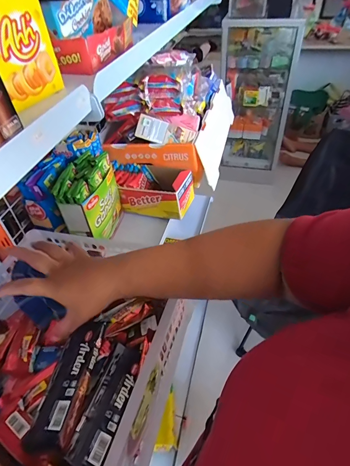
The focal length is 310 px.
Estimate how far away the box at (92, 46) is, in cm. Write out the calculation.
Edge pixels: (57, 60), (132, 40)
Real size ≈ 11.0 cm
Size in the image = sqrt((132 - 57)^2 + (60 - 40)^2) = 78 px
Depth = focal length * real size / size in the image = 310 * 11.0 / 78 = 43.7 cm
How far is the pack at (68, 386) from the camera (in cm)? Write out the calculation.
Edge pixels: (97, 321), (36, 454)
Real size ≈ 19.1 cm
Size in the image = sqrt((97 - 36)^2 + (454 - 321)^2) = 146 px
Depth = focal length * real size / size in the image = 310 * 19.1 / 146 = 40.6 cm
